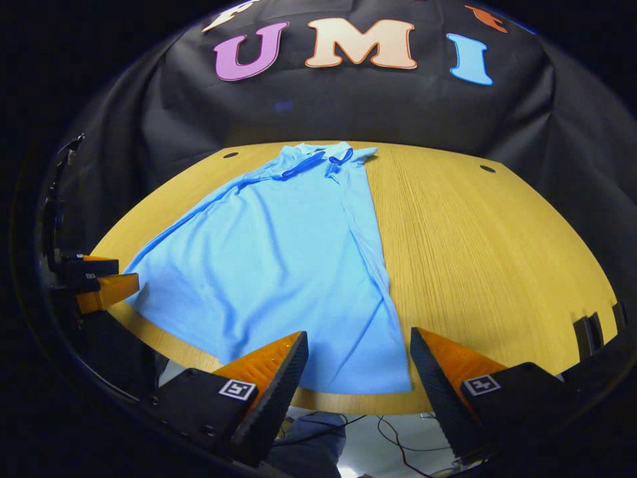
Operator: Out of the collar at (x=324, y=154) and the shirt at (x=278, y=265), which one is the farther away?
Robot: Comparing the collar at (x=324, y=154) with the shirt at (x=278, y=265), the object at greater depth is the collar.
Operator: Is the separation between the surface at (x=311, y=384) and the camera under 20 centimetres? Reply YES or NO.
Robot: YES
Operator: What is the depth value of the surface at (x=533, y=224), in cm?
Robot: From the viewpoint of this photo, the surface at (x=533, y=224) is 23.8 centimetres away.
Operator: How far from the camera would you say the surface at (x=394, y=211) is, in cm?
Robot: The z-distance from the camera to the surface at (x=394, y=211) is 29.5 centimetres.
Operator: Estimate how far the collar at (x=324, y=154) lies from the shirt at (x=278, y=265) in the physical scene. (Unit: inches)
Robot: The straight-line distance between the shirt at (x=278, y=265) and the collar at (x=324, y=154) is 14.7 inches.
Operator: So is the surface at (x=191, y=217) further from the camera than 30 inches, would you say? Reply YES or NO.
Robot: NO
